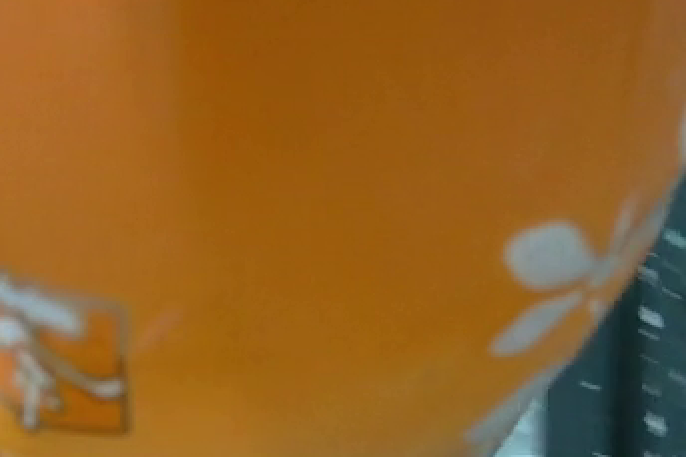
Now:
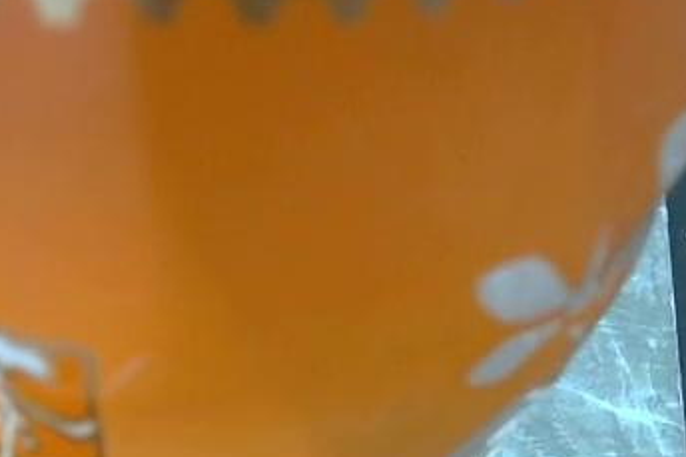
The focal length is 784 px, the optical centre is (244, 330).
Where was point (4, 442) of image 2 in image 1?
moved
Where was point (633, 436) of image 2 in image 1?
hidden
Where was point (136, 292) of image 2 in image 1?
moved
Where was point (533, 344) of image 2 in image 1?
on the gripper
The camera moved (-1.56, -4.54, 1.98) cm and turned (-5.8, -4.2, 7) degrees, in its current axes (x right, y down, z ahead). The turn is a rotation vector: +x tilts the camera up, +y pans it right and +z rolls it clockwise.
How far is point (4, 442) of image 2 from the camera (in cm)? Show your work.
Match in image 1: it moved, so can't triangulate
Estimated depth ≈ 5.0 cm
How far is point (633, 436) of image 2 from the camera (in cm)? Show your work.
Match in image 1: hidden, so can't triangulate
Estimated depth ≈ 25.1 cm
